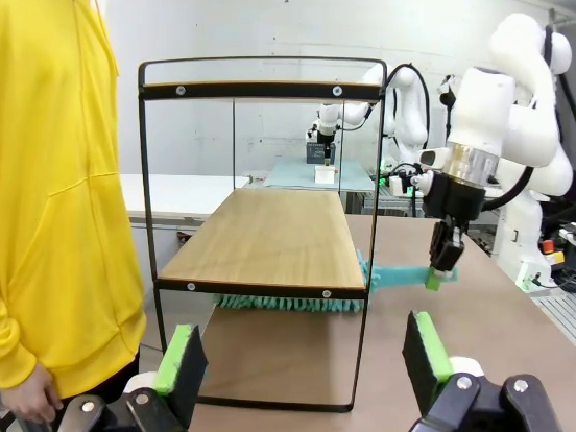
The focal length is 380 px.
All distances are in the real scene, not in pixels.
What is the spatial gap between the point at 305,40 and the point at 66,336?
3.502 meters

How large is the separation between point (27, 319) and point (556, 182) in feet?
3.699

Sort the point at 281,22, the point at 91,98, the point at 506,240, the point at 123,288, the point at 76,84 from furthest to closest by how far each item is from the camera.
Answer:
the point at 281,22, the point at 506,240, the point at 123,288, the point at 91,98, the point at 76,84

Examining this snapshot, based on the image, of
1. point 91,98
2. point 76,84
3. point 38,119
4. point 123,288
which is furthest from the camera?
point 123,288

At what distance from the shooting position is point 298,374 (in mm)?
452

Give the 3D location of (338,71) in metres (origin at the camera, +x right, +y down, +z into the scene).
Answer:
(0.492, -1.380, 3.426)

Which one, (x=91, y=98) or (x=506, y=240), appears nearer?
(x=91, y=98)

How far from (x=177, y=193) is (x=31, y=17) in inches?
39.75

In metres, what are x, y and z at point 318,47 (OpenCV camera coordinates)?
(0.306, -1.619, 3.393)

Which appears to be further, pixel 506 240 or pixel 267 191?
pixel 506 240

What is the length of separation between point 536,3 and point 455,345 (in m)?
4.547

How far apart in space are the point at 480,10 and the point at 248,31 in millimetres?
2469

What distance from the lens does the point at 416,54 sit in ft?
11.134

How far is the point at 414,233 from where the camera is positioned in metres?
0.988

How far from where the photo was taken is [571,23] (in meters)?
2.971

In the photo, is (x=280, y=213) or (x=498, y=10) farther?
(x=498, y=10)

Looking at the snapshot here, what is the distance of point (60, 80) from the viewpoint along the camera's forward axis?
0.408m

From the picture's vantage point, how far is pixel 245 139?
11.777ft

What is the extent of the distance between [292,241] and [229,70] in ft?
11.066

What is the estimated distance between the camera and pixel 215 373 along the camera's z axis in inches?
17.50

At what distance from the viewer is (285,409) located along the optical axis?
1.277ft

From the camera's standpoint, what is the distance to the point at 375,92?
289 millimetres

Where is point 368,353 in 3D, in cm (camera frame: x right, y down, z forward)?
(11.3, 19.1, 49.6)
